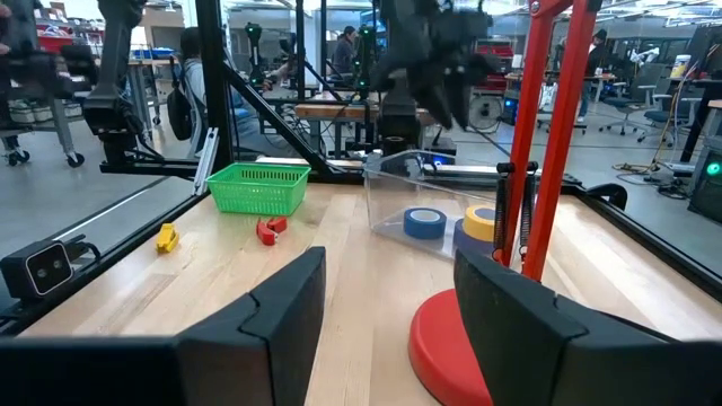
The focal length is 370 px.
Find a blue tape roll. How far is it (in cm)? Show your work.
Pixel: (424, 220)
Endpoints: (404, 221), (444, 226)
Apparent size = sqrt((444 - 404)^2 + (226 - 221)^2) = 40 px
Real size ≈ 5.6 cm
Depth = focal length * real size / apparent size = 370 * 5.6 / 40 = 51.8 cm
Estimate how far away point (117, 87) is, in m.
0.747
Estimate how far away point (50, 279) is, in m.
0.369
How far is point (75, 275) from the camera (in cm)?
40.4
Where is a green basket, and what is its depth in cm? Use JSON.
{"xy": [254, 187], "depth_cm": 57.9}
